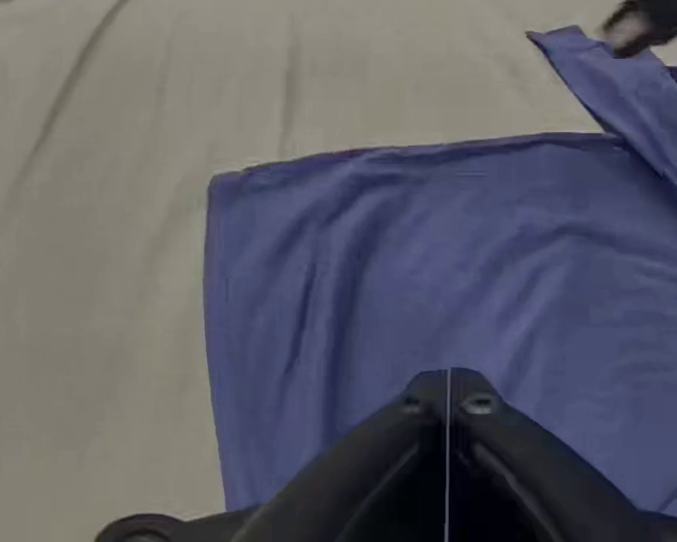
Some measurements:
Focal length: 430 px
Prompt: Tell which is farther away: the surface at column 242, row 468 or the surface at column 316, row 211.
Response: The surface at column 316, row 211

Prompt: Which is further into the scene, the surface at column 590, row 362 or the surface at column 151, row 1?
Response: The surface at column 151, row 1

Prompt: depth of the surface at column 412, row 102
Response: 36.0 centimetres

